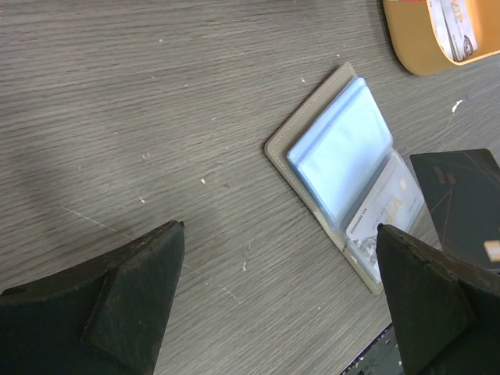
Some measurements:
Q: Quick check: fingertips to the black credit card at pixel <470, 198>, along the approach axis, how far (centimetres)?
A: I'd say 4 centimetres.
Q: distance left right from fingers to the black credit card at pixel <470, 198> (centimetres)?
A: Approximately 11 centimetres right.
